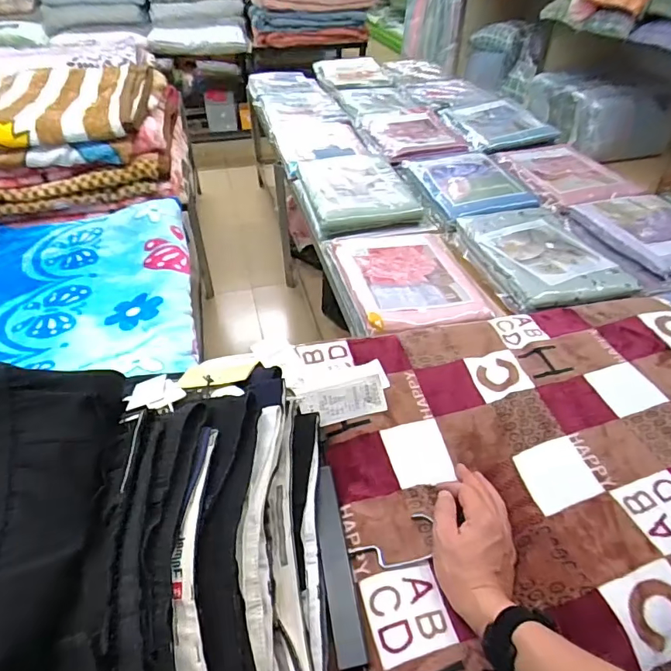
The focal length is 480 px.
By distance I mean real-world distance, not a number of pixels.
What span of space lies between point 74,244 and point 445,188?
1044mm

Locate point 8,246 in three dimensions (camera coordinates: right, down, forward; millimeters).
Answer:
(-803, -220, 1189)

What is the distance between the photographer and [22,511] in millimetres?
435

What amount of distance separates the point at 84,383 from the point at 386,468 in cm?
35.5

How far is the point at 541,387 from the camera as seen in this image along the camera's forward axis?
26.74 inches

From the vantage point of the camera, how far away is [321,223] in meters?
1.27

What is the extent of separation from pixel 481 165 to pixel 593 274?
60.1cm

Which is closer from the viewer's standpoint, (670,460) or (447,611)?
(447,611)

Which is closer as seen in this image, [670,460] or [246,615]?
[246,615]

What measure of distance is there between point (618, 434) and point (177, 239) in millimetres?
988

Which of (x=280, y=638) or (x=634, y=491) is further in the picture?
(x=634, y=491)

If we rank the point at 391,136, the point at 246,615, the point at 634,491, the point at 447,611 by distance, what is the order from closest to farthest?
the point at 246,615
the point at 447,611
the point at 634,491
the point at 391,136

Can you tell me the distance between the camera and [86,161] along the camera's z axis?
1.22 m

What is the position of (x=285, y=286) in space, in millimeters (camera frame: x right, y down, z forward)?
(-208, -204, 2009)

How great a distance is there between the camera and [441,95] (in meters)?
2.23

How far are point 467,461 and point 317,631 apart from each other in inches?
10.41

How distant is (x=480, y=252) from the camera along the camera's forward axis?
1.18 m

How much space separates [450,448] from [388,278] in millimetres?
517

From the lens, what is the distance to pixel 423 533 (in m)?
0.53

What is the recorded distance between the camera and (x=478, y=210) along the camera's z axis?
1.34 metres

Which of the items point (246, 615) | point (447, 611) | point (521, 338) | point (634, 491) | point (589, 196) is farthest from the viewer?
point (589, 196)

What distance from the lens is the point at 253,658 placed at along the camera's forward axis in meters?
0.40

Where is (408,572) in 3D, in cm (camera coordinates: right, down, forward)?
(7.7, 24.9, 50.7)
